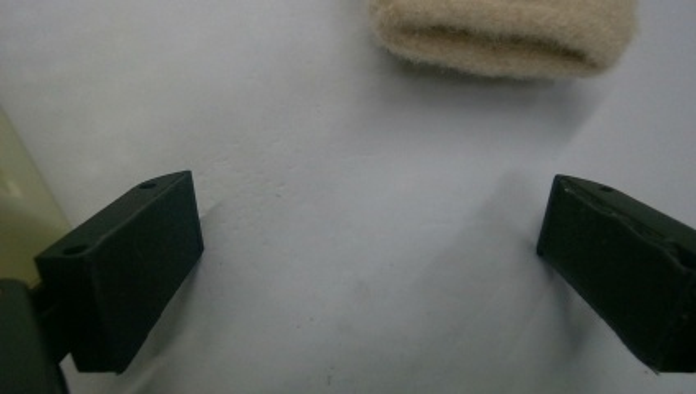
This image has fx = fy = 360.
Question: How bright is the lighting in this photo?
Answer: The lighting is rather dim and soft, giving the pale surface a greyish look.

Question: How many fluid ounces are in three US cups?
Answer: Three US cups equal 24 US fluid ounces.

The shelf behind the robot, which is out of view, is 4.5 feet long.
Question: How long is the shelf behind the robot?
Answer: 4.5 feet

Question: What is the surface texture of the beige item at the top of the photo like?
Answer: It looks soft and fuzzy, like a woolly or terry fabric.

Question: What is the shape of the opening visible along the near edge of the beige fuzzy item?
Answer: A long, narrow slit

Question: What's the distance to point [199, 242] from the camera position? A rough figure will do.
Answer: It's roughly 0.09 m from the lens.

